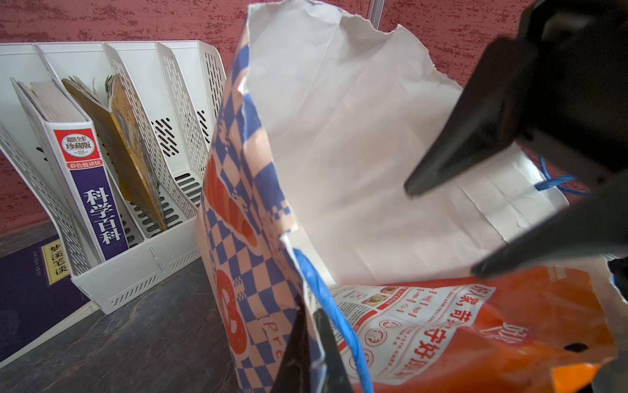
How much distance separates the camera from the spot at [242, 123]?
8.5 centimetres
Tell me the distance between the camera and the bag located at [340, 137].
23.0 centimetres
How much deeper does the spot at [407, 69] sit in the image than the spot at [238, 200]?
8.6 centimetres
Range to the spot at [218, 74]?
45.8 centimetres
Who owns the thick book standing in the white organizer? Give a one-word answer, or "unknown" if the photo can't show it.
Unknown
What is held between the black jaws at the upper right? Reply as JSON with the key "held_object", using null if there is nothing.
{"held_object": null}
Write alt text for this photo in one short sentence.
Black gripper jaws reach over an open checkered paper bag with an orange packet inside, beside a white organizer of books.
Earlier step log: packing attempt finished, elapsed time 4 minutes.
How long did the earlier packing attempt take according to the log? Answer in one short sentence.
The packing attempt took 4 minutes.
